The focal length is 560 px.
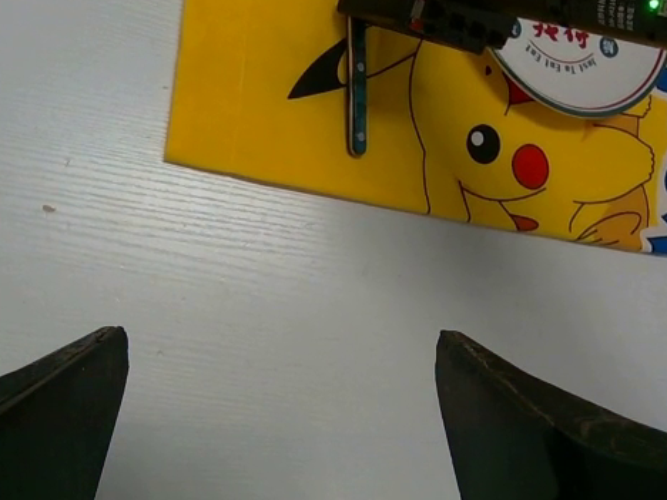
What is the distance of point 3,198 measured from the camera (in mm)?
304

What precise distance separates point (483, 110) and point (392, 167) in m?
0.090

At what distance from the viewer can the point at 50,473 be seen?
0.100m

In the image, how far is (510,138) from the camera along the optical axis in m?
0.434

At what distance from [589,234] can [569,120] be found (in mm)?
91

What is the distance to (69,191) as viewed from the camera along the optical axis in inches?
12.47

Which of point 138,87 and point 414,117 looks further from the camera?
point 414,117

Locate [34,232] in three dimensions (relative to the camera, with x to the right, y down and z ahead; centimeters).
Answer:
(-17.0, -1.0, 30.8)

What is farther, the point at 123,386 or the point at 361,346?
the point at 361,346

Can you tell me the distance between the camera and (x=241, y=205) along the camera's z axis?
13.91 inches

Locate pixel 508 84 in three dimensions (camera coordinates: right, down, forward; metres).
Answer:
(0.131, -0.124, 0.437)

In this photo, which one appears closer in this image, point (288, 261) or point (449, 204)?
point (288, 261)

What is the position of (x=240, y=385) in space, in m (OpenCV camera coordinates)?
(-0.058, 0.084, 0.341)

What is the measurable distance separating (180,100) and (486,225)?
23.0 cm

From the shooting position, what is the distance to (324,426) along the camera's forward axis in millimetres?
358

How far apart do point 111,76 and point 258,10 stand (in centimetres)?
10.5

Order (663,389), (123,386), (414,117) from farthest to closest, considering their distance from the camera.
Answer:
(663,389)
(414,117)
(123,386)

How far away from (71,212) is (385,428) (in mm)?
241

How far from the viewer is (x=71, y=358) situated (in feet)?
0.371

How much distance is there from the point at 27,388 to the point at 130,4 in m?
0.309

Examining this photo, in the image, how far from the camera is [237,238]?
35.0 centimetres

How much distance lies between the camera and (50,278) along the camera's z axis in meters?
0.308

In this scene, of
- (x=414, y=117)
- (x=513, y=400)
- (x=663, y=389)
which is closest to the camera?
(x=513, y=400)
